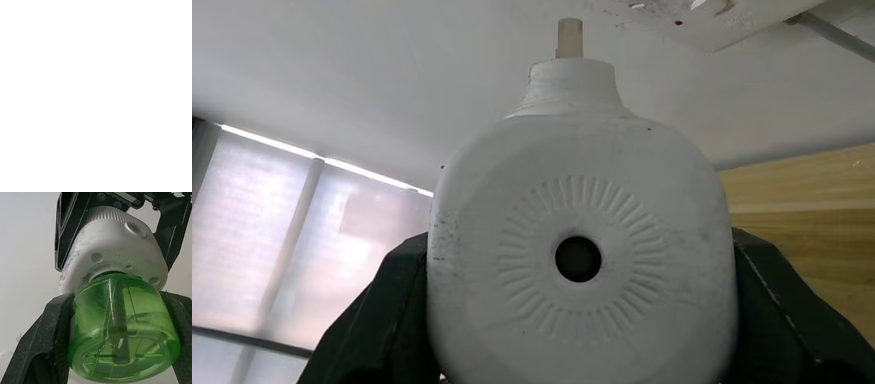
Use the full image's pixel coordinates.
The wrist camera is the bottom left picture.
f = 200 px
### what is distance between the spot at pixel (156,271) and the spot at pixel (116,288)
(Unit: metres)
0.04 m.

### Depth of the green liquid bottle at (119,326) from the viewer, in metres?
0.06 m.

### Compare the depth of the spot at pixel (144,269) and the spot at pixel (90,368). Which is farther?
The spot at pixel (144,269).

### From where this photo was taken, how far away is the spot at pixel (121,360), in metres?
0.07 m.

